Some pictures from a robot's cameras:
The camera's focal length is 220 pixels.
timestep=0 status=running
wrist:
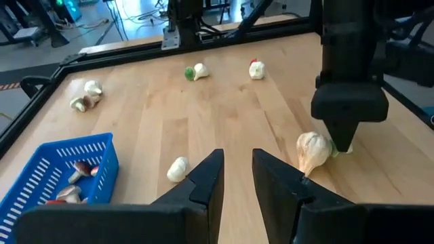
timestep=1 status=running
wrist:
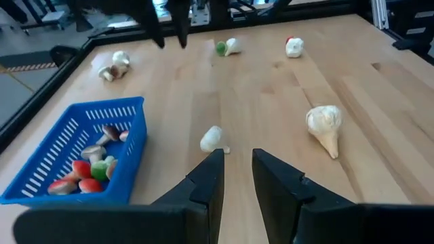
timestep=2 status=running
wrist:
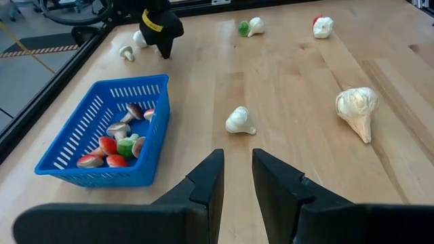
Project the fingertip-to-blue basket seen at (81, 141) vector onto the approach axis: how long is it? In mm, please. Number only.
150
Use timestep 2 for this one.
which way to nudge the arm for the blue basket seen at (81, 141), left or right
left
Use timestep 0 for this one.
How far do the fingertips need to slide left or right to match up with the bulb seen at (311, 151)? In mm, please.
right 110
